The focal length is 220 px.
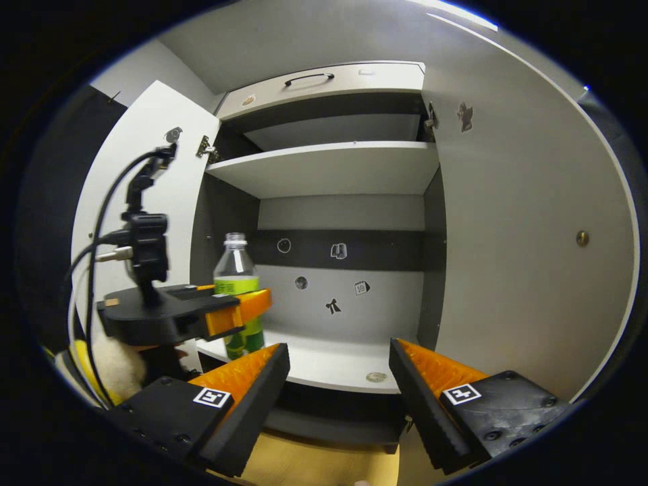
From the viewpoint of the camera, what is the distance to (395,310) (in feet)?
1.625

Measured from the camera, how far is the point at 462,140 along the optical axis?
18.1 centimetres

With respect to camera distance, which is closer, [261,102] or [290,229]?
[261,102]

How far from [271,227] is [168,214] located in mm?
316

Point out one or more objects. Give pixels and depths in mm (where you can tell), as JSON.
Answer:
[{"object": "sleeve", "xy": [104, 361]}, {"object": "handle", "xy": [308, 78]}, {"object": "small round disc", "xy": [376, 378], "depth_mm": 304}]

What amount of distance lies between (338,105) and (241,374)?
0.523 meters

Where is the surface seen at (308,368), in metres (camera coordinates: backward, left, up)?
(-0.345, 0.033, -0.269)

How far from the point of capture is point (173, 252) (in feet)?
1.116

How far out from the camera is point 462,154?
0.621ft

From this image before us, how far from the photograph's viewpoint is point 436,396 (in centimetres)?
6.3

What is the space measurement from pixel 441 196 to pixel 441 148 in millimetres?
107

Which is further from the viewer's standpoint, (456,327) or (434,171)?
(434,171)

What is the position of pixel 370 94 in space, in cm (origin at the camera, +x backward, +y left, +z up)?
(-33.6, -8.8, 34.4)

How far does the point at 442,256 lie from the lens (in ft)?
1.066

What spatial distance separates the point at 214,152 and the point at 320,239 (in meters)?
0.365

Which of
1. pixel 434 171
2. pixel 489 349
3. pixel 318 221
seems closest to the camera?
pixel 489 349

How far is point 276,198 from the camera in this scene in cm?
61.3

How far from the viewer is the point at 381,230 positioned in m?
0.520
